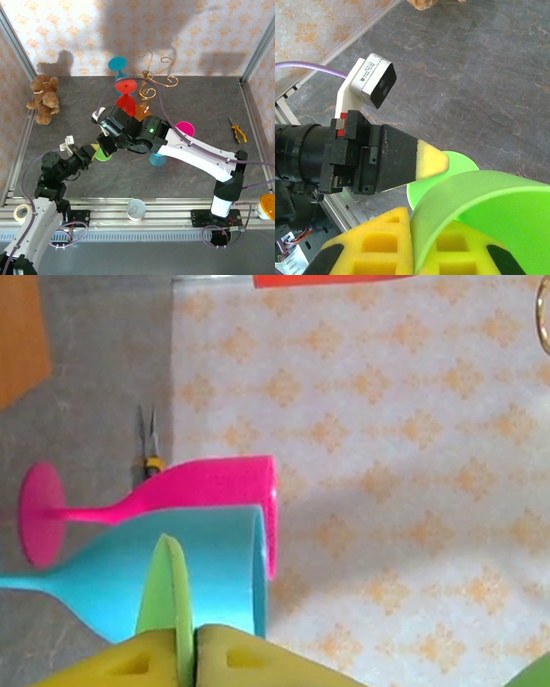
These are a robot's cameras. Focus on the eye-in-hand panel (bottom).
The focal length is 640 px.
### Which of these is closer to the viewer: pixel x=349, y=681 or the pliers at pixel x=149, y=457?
pixel x=349, y=681

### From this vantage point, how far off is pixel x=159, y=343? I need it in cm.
83.5 centimeters

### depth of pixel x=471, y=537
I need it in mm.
872 millimeters

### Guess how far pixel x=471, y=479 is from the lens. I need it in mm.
888 millimeters

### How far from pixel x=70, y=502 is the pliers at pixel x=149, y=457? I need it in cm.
24.7 centimeters

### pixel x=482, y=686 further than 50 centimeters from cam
yes

